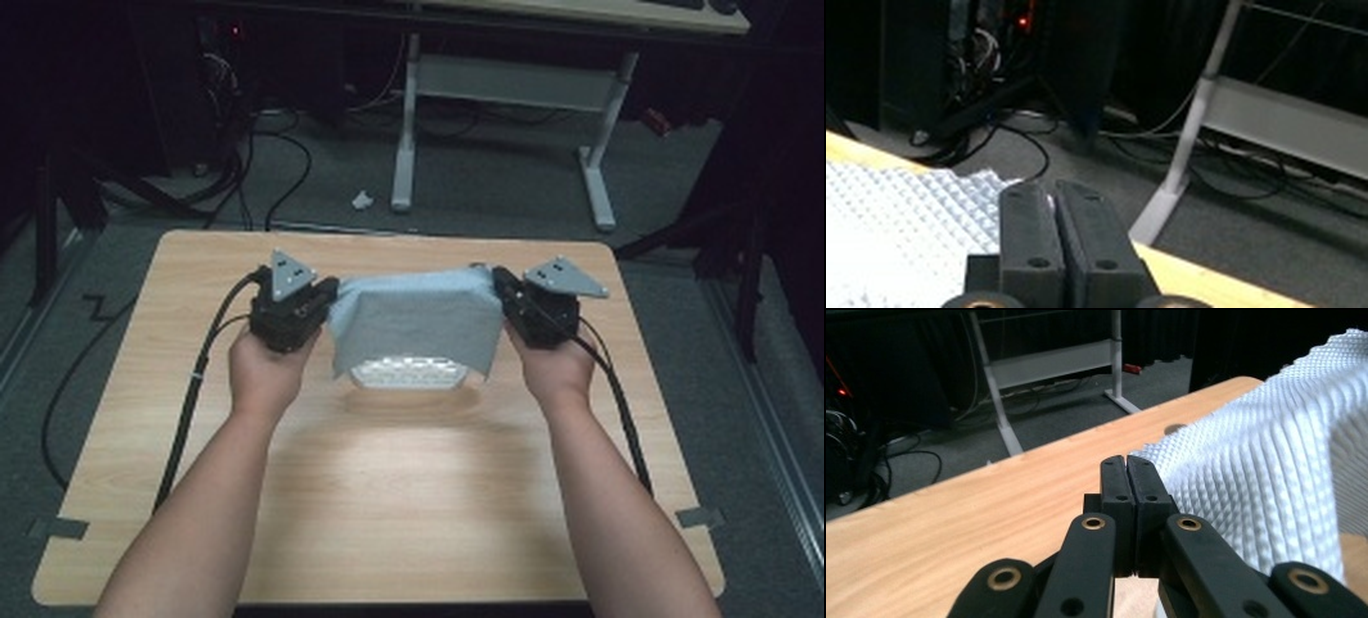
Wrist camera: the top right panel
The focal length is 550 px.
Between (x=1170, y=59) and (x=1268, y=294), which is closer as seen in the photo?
(x=1268, y=294)

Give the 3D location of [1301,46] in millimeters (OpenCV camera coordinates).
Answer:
(569, -299, 1719)

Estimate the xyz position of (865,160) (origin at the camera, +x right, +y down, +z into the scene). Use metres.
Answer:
(-0.190, 0.004, 0.427)

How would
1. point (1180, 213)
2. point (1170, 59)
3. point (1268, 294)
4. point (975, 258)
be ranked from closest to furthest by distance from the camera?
point (975, 258), point (1268, 294), point (1180, 213), point (1170, 59)

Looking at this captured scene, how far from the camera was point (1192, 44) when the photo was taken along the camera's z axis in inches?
71.66

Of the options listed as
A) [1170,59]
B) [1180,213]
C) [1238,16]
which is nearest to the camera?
[1238,16]

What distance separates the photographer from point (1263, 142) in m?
1.53

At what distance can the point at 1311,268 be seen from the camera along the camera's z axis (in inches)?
59.23

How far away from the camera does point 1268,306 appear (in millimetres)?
370

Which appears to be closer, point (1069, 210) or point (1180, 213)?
point (1069, 210)

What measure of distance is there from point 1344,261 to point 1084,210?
1.63 m

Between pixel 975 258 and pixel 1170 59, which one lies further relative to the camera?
pixel 1170 59

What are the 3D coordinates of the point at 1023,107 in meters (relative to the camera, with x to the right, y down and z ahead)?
(-0.270, -0.167, 1.994)

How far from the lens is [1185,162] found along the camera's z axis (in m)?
1.58

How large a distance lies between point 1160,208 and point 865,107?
909 millimetres

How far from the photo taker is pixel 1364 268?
1551 mm

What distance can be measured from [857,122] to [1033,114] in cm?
62.9

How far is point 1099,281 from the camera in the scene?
2.99 inches

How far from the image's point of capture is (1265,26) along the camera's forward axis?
66.40 inches

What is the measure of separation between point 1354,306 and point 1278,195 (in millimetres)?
463

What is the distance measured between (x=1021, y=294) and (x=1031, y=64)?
1.93 meters

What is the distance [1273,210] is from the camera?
1723 millimetres

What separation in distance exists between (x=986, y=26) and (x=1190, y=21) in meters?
0.64
